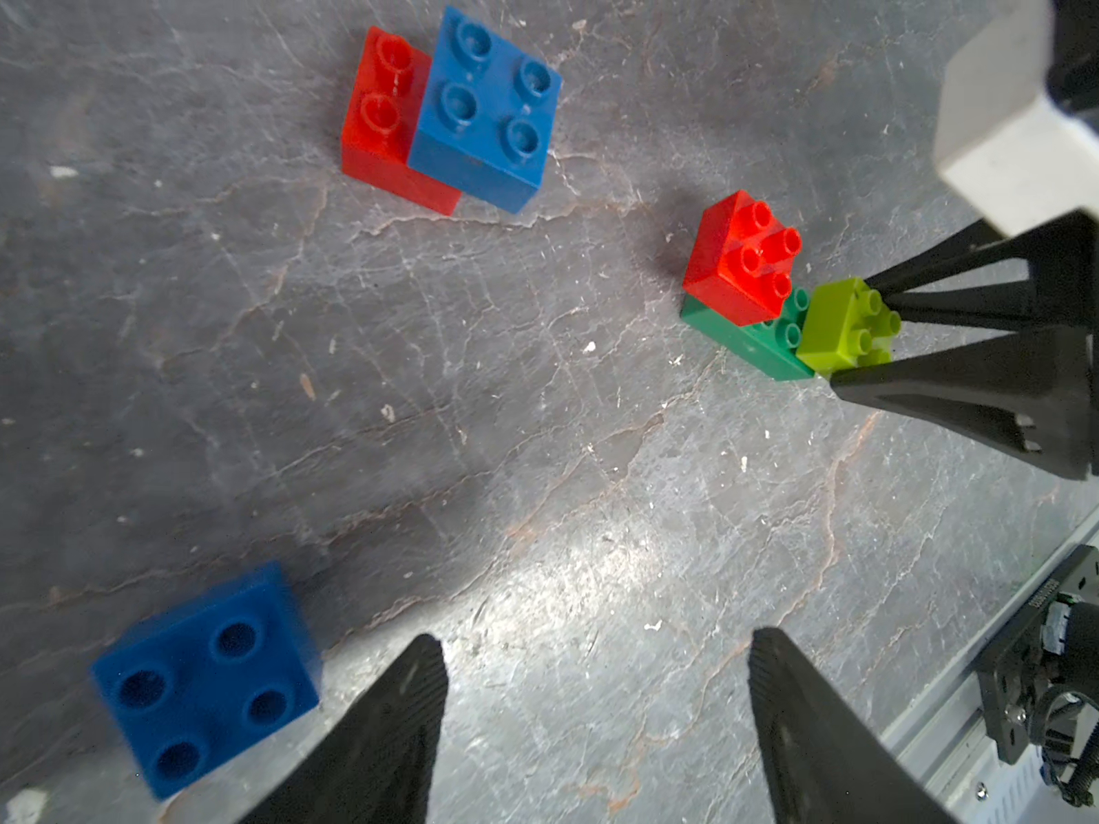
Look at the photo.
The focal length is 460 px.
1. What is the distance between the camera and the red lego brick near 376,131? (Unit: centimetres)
11.7
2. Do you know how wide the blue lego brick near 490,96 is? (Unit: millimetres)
32
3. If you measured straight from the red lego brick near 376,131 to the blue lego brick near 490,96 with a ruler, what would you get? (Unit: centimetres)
3.0
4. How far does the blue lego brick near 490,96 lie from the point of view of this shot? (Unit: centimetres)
11.6
